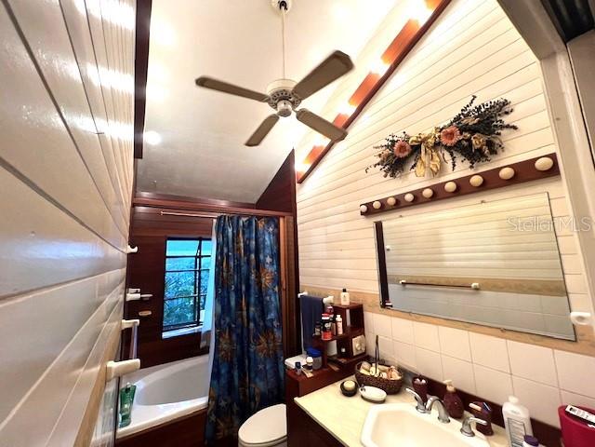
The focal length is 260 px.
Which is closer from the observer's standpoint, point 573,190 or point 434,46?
point 573,190

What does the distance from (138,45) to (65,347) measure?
5.36 feet

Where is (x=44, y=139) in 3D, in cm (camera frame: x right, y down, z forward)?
(-21, -7, 22)

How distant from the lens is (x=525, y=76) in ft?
4.07

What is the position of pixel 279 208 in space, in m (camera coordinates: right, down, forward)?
(-0.23, -0.19, 3.22)

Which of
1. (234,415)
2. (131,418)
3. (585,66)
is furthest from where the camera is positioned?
(234,415)

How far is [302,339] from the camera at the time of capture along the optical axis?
97.6 inches

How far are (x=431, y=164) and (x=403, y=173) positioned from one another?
0.22 m

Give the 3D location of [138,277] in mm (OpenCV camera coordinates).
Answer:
(-1644, 554, 2666)

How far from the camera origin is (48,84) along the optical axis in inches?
8.9

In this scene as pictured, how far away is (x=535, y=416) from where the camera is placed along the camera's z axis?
44.9 inches

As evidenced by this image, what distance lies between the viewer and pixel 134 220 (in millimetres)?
2734

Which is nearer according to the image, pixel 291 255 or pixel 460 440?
pixel 460 440

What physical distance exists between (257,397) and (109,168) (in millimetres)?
2435

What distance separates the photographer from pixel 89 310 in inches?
18.0

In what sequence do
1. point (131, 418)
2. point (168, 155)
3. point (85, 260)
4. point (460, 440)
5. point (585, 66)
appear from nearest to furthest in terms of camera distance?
point (85, 260)
point (585, 66)
point (460, 440)
point (131, 418)
point (168, 155)

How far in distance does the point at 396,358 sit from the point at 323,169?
1.68m

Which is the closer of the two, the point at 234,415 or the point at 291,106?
the point at 291,106

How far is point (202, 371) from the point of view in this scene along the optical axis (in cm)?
284

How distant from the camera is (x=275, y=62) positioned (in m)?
2.15

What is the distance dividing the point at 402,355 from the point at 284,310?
1317mm

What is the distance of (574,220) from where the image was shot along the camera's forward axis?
521 mm

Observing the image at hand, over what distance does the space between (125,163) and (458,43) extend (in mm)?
1907
